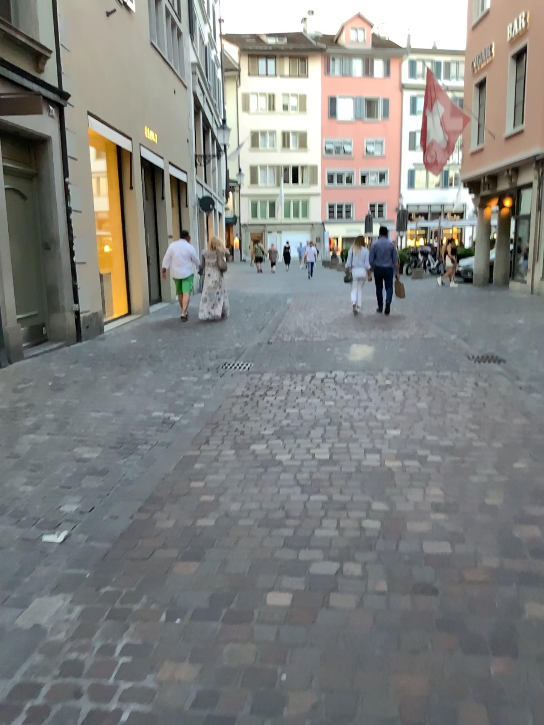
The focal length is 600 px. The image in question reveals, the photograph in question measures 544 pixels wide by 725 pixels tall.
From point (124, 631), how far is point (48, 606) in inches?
15.1

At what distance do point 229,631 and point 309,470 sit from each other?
1580 millimetres

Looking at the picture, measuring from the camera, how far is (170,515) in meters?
3.07

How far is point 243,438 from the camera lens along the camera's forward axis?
420 cm

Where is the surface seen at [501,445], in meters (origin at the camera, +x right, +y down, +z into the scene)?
(1.49, 0.58, 3.89)

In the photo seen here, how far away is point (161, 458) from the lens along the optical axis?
391 centimetres

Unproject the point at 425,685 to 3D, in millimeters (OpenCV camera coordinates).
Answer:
(456, 978, 1785)

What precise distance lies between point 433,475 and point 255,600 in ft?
5.08

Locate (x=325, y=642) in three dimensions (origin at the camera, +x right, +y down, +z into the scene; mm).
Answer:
(181, 951, 1991)

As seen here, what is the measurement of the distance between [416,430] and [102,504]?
2157 mm

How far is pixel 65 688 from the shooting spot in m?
1.83

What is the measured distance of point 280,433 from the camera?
14.0 ft

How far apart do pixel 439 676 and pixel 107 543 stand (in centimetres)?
159

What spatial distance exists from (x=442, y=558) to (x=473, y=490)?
0.79 m

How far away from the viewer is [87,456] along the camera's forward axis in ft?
12.9

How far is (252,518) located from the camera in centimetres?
298

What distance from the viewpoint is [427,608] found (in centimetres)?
217

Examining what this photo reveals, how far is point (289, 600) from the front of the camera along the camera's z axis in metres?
2.24
